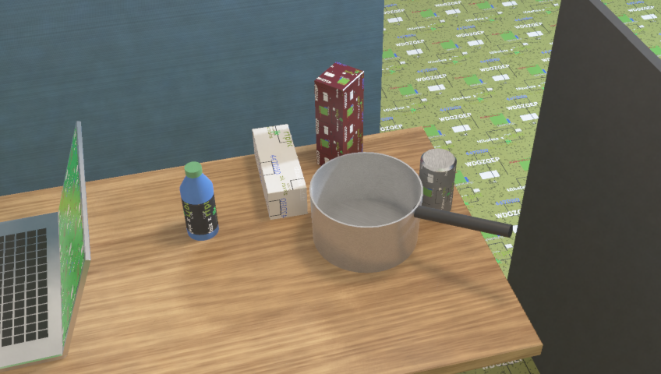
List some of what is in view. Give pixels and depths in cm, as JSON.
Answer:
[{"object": "box", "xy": [339, 112], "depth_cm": 154.8}, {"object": "can", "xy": [437, 178], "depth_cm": 147.9}]

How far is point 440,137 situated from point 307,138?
0.83m

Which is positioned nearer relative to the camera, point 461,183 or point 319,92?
point 319,92

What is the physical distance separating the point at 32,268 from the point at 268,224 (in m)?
0.43

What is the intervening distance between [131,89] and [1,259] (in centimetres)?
58.2

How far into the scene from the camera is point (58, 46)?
1793 millimetres

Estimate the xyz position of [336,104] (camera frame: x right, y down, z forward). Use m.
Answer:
(0.011, -0.155, 1.541)

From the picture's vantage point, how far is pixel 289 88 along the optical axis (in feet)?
6.62

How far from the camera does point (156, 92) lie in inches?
76.00

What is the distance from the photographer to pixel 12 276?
1435 mm

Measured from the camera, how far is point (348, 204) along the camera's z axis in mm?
1575

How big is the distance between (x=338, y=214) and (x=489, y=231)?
0.33 m

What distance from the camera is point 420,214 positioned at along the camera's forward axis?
4.588 ft

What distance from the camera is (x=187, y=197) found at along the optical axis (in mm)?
1444

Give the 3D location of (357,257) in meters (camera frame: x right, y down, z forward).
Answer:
(0.047, 0.122, 1.421)

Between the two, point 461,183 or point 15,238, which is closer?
point 15,238

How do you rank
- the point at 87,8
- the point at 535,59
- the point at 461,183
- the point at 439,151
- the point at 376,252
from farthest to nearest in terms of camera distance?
the point at 535,59 > the point at 461,183 > the point at 87,8 > the point at 439,151 > the point at 376,252

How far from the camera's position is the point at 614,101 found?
1.52m
